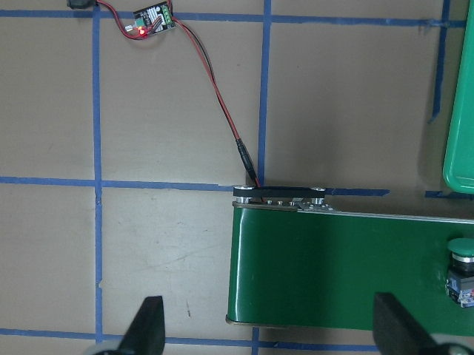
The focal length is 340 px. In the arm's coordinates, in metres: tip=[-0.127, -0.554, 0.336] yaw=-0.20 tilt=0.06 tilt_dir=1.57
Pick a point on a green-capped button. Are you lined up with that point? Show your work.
Green-capped button: pixel (461, 247)
Spot straight below the gripper: (253, 212)
Error right in the picture ≈ 0.259 m
Error up in the picture ≈ -0.049 m
Picture right, in the arm's axes = (cos(yaw), sin(yaw)) = (cos(-0.20), sin(-0.20)) = (0.980, -0.199)
Picture up, in the arm's axes = (-sin(yaw), cos(yaw)) = (0.199, 0.980)
Move = error right × picture right + error up × picture up = 0.259 × (0.980, -0.199) + (-0.049) × (0.199, 0.980) = (0.244, -0.100) m
Target = tip + move = (-0.127, -0.554) + (0.244, -0.100) = (0.117, -0.654) m
Length of the move = √(0.244² + (-0.100)²) = 0.264 m
Lined up (within 0.02 m)? 0.264 ≥ 0.02, so no
